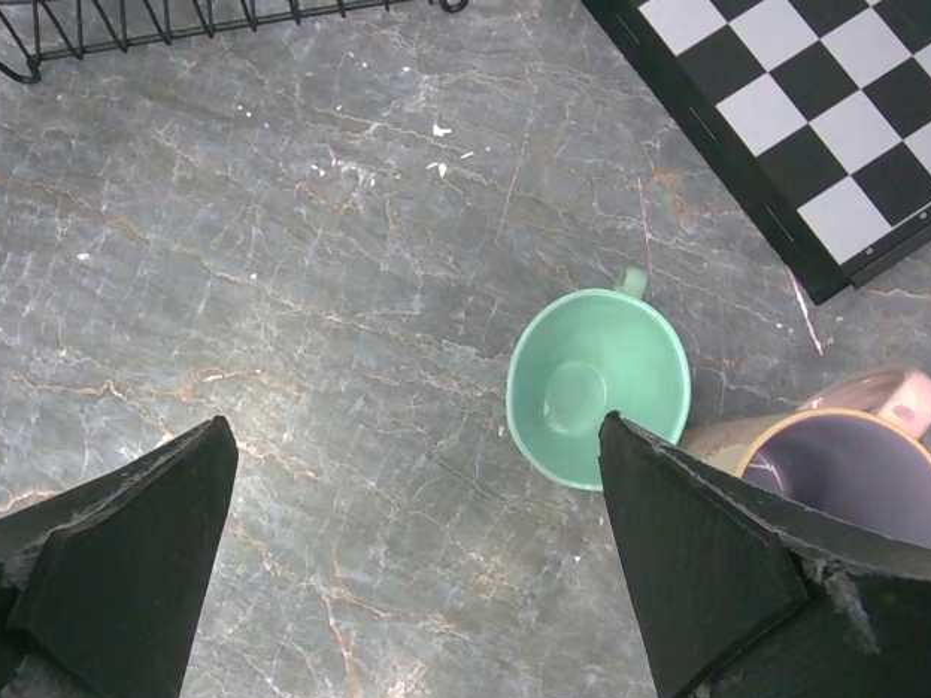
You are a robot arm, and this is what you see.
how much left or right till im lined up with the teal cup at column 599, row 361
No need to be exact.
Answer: Right 10 centimeters.
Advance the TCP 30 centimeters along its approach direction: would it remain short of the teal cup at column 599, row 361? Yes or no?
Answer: No.
